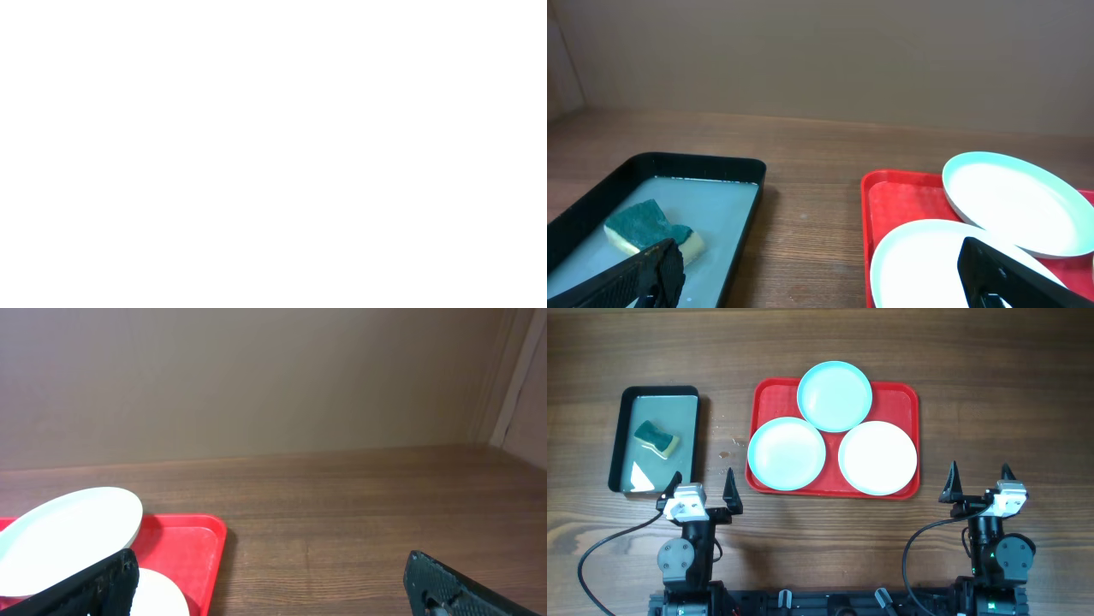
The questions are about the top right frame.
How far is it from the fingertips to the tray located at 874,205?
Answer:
11.3 inches
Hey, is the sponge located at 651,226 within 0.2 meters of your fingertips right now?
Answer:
no
